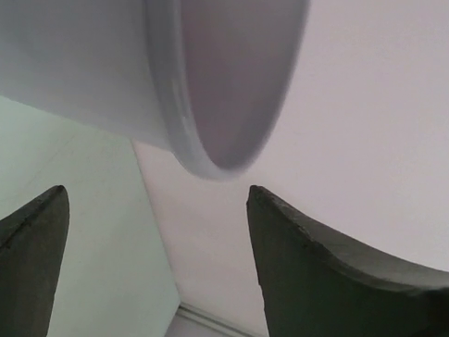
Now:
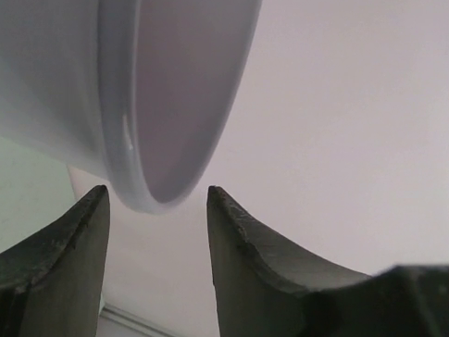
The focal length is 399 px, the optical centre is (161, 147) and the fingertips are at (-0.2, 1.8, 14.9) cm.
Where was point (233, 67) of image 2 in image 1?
[290, 46]
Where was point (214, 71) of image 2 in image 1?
[270, 53]
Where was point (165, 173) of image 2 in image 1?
[225, 144]
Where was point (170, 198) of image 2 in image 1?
[234, 165]
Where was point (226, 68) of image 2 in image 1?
[282, 48]
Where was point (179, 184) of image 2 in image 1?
[241, 153]
